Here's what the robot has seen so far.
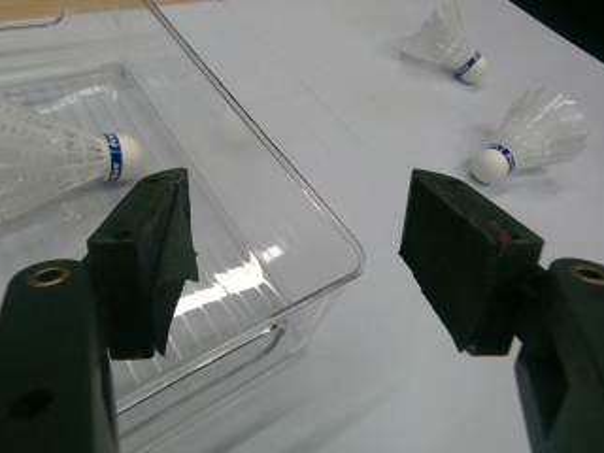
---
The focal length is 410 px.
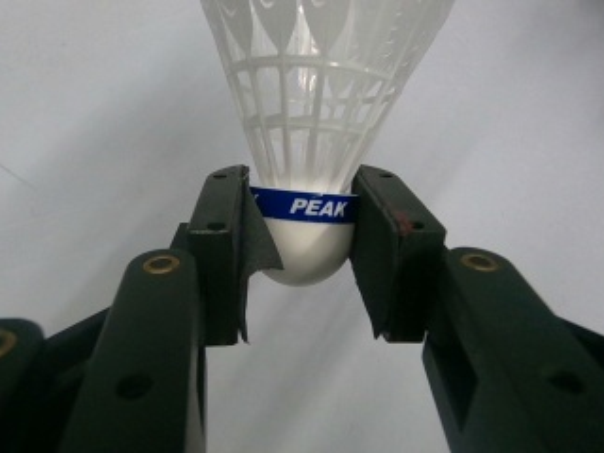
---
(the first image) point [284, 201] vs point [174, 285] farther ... point [284, 201]
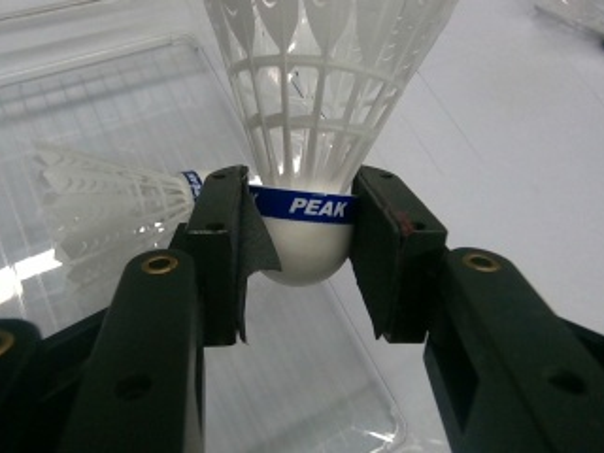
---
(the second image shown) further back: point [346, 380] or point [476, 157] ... point [476, 157]
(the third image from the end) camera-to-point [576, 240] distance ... 30.6 cm
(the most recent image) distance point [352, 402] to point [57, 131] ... 20.1 cm
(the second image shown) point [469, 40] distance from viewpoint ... 20.3 cm
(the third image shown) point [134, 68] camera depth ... 23.0 cm
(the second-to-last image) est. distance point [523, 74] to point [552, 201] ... 6.4 cm
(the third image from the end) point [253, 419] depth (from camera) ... 17.9 cm
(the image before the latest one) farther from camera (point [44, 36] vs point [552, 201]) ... point [552, 201]
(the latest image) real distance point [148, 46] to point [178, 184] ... 11.4 cm
